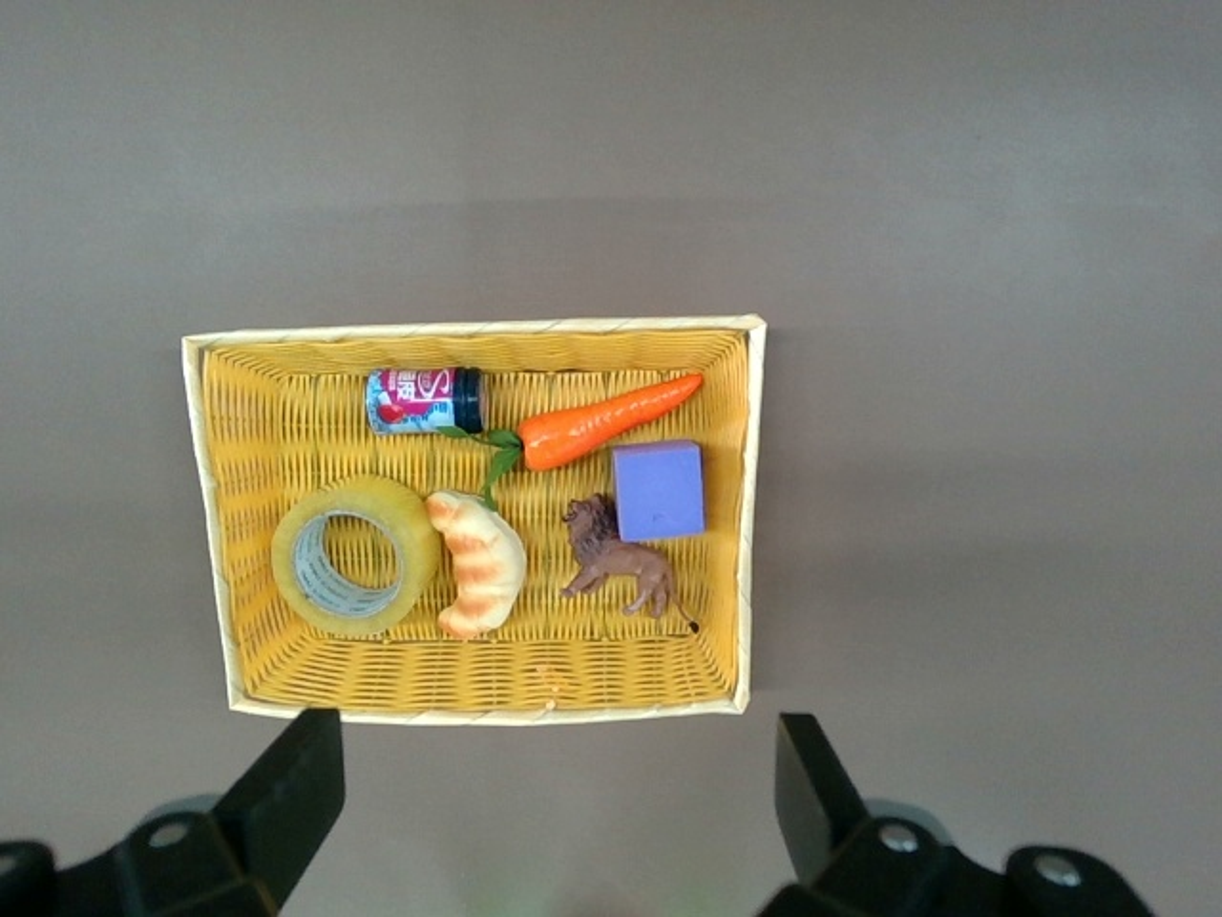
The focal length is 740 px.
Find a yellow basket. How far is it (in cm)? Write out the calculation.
Location: (281, 430)
Endpoints: (208, 533), (752, 514)
Span in the image = √((752 − 208)² + (533 − 514)²) = 544 px
Physical span ≈ 38.4 cm
Distance from the camera = focal length × physical span / span in the image = 740 × 38.4 / 544 = 52.2 cm
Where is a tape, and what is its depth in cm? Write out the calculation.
Location: (340, 606)
Endpoints: (281, 594), (428, 524)
Span in the image = √((428 − 281)² + (594 − 524)²) = 163 px
Physical span ≈ 11.7 cm
Distance from the camera = focal length × physical span / span in the image = 740 × 11.7 / 163 = 53.1 cm
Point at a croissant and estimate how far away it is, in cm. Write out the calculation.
Location: (489, 554)
Endpoints: (472, 498), (486, 631)
Span in the image = √((486 − 472)² + (631 − 498)²) = 134 px
Physical span ≈ 10.0 cm
Distance from the camera = focal length × physical span / span in the image = 740 × 10.0 / 134 = 55.2 cm
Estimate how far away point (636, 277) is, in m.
0.549
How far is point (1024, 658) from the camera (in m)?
0.603
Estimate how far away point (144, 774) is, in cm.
61.5
